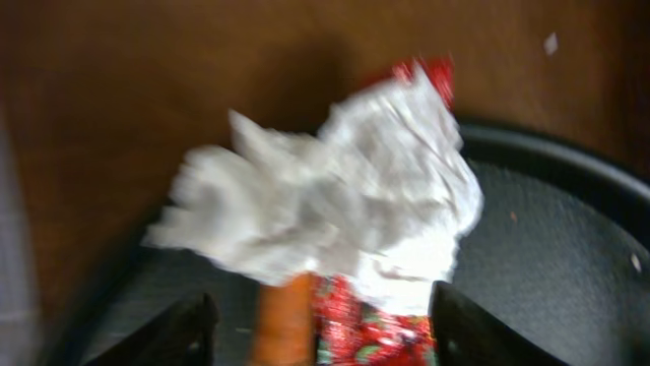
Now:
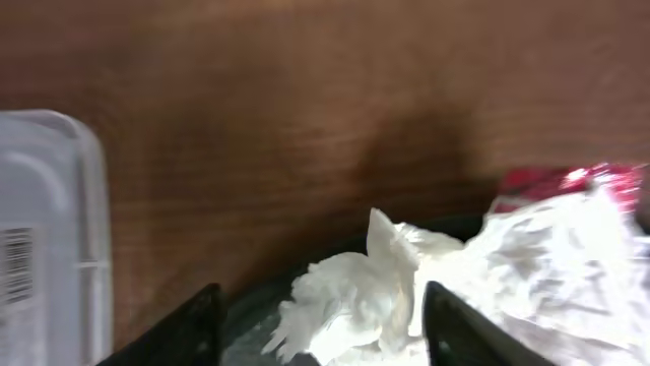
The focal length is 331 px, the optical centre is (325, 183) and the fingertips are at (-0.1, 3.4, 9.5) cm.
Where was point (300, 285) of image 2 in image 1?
[179, 187]
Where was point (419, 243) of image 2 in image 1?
[287, 146]
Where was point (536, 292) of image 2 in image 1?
[377, 168]
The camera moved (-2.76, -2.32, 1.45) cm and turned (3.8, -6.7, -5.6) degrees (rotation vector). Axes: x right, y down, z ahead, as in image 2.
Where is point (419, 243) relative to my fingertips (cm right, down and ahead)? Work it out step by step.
Match in image 1: (287, 146)
Lens distortion: small
Corrected for the turn = (287, 146) rotated by (-3.8, 6.7, 5.6) degrees = (329, 167)
Parallax in x = 329 - 419 = -90 px
Pixels from centre = 329 - 325 = 4 px
Depth = (focal length * move right - pixels from centre * move ahead) / parallax = (331 * (-2.76) - 4 * 1.45) / (-90) = (-913.56 - 5.8) / (-90) = -919.36 / (-90) = 10.2 cm
Right of the camera = (x - centre x) * depth / focal length = (419 - 325) * 10.2 / 331 = 2.9 cm
Down from the camera = (y - centre y) * depth / focal length = (243 - 183) * 10.2 / 331 = 1.8 cm
From the fingertips = (right, down, depth) - fingertips = (2.9, 1.8, 10.2) - (-0.1, 3.4, 9.5) = (3.0, -1.6, 0.7) cm
Between the fingers? maybe
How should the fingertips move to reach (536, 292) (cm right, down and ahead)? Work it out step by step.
Match in image 1: (377, 168)
Lens distortion: small
Corrected for the turn = (377, 168) rotated by (-3.8, 6.7, 5.6) degrees = (418, 197)
Parallax in x = 418 - 536 = -118 px
Pixels from centre = 418 - 325 = 93 px
Depth = (focal length * move right - pixels from centre * move ahead) / parallax = (331 * (-2.76) - 93 * 1.45) / (-118) = (-913.56 - 134.85) / (-118) = -1048.41 / (-118) = 8.9 cm
Right of the camera = (x - centre x) * depth / focal length = (536 - 325) * 8.9 / 331 = 5.7 cm
Down from the camera = (y - centre y) * depth / focal length = (292 - 183) * 8.9 / 331 = 2.9 cm
From the fingertips = (right, down, depth) - fingertips = (5.7, 2.9, 8.9) - (-0.1, 3.4, 9.5) = (5.8, -0.5, -0.6) cm
Between the fingers? no
